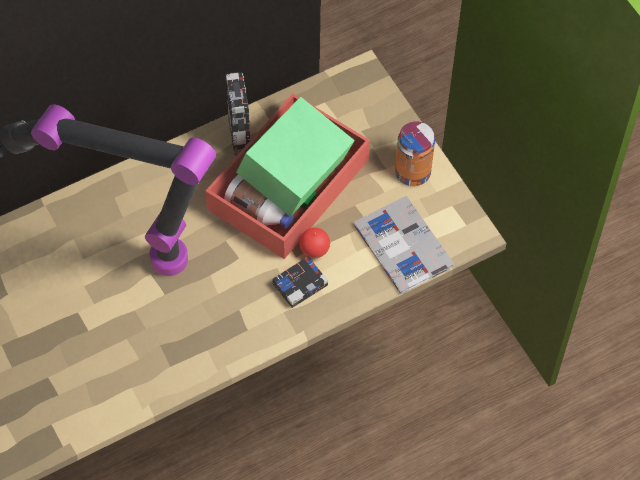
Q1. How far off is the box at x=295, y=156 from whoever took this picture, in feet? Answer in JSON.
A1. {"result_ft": 11.4}

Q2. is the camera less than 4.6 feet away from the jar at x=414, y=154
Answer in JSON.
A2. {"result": false}

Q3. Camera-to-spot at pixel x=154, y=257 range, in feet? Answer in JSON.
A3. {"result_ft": 11.4}

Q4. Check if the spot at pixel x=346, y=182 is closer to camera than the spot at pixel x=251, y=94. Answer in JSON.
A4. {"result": true}

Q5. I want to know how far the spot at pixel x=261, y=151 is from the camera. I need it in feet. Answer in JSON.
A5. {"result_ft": 11.3}

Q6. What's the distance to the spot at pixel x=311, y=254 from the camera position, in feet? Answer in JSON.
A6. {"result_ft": 11.4}

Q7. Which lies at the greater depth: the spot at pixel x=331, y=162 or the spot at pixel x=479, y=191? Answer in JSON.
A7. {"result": "spot at pixel x=479, y=191"}

